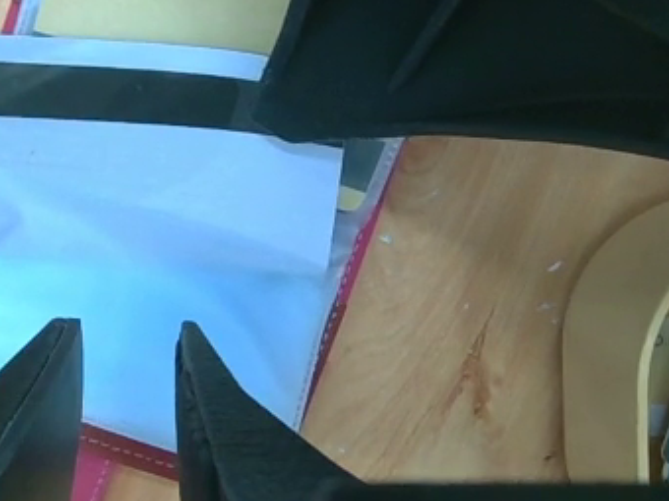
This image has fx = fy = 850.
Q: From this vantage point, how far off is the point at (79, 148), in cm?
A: It's about 19 cm away.
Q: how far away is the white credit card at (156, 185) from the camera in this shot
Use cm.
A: The white credit card at (156, 185) sits about 20 cm away.
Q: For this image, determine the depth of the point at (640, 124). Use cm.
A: About 14 cm from the camera.
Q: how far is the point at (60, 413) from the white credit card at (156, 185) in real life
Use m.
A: It comes to 0.09 m.
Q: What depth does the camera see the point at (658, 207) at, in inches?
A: I'd estimate 9 in.
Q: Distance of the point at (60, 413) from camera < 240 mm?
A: yes
